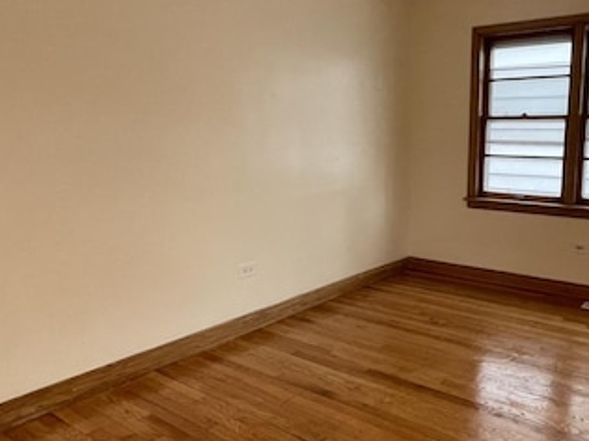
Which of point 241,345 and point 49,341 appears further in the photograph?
point 241,345

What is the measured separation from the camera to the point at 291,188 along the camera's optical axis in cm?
357

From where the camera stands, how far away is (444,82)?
4.17 m

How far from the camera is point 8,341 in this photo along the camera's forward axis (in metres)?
2.48

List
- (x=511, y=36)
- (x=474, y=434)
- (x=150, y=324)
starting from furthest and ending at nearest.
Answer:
(x=511, y=36), (x=150, y=324), (x=474, y=434)

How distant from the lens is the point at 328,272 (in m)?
3.96

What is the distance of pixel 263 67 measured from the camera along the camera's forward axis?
10.7ft

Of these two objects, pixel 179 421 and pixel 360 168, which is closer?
pixel 179 421

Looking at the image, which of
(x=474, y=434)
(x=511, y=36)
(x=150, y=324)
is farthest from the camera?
(x=511, y=36)

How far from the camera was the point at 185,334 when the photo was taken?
10.1 feet

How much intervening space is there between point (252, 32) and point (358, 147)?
1312 millimetres

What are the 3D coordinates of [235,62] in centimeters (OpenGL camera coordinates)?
(-31, 96, -310)

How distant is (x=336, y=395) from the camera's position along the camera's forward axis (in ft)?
8.10

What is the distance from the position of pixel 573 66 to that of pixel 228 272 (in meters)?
2.94

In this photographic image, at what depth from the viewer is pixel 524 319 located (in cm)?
324

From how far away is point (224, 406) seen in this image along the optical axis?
8.16 ft

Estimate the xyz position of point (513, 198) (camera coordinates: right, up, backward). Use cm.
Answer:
(190, 19, -387)

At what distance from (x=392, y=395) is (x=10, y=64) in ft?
7.33

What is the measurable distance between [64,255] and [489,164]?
3201mm

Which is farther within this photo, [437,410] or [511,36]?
[511,36]

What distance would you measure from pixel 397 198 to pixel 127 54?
2.65 meters

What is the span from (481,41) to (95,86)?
116 inches

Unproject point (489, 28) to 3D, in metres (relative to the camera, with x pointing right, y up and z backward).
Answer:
(1.64, 1.62, -3.78)
